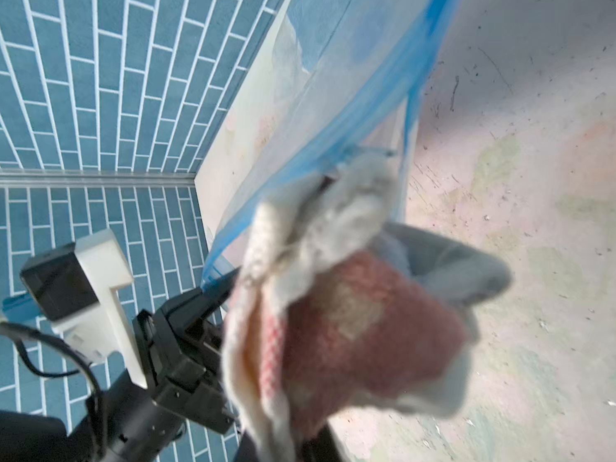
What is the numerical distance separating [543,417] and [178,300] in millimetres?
308

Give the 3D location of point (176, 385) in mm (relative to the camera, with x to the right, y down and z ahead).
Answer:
(-82, 90, 163)

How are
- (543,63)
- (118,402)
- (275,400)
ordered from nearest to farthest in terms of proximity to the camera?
(275,400) < (118,402) < (543,63)

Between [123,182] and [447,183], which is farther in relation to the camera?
[123,182]

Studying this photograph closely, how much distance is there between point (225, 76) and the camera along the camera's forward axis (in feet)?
1.967

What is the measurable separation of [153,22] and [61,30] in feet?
0.451

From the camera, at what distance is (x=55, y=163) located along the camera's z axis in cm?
65.1

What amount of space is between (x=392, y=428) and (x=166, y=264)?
69.4 cm

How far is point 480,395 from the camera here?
28.1cm

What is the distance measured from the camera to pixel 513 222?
254 mm

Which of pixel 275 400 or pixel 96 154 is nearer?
pixel 275 400

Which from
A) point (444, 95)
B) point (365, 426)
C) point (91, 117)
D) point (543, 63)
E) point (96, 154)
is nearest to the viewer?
point (543, 63)

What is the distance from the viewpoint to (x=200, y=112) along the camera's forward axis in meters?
0.668

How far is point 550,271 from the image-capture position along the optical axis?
0.237 m

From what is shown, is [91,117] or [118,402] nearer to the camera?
[118,402]

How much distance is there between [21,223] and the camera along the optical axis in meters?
0.619

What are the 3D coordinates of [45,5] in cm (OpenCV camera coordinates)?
(-37.6, -30.1, 37.3)

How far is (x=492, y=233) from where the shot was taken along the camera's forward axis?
0.869 feet

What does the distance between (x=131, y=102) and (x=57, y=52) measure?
0.477 feet

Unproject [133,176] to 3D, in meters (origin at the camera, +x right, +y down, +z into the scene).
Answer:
(-0.526, -0.150, 0.793)

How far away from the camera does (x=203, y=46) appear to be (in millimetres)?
518

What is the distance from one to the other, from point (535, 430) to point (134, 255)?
2.789 ft

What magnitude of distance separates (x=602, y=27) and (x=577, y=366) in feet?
0.732
